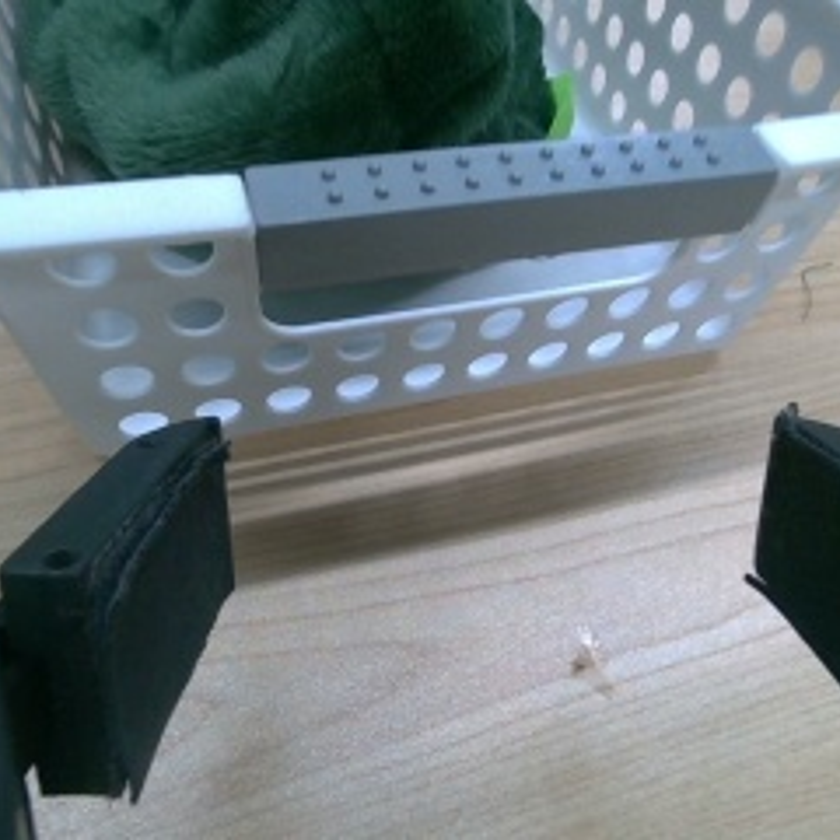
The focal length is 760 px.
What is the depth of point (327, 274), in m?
0.106
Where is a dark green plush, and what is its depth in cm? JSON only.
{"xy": [187, 85], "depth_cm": 13.5}
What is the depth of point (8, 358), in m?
0.172
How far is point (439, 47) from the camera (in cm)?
12.5
